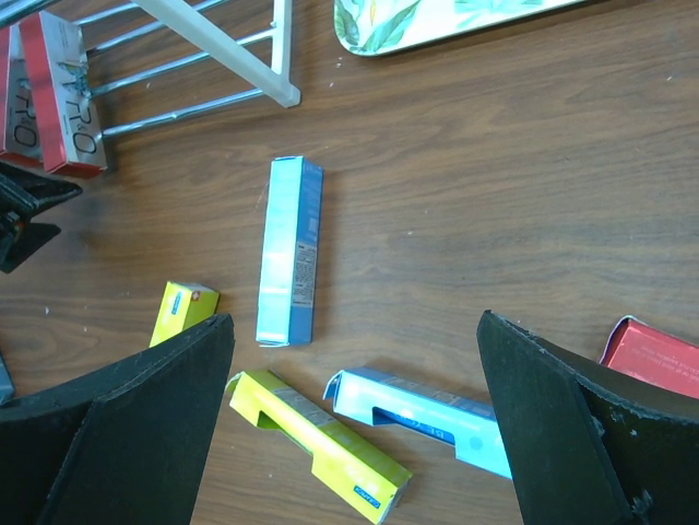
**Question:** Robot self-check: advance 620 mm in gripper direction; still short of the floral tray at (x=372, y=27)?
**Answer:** no

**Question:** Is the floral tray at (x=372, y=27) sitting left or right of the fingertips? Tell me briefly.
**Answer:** Right.

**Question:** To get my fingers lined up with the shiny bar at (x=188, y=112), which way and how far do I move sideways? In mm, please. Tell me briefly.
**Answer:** Just about 182 mm to the left.

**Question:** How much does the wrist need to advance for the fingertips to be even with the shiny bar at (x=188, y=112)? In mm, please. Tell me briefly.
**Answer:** Around 341 mm forward.

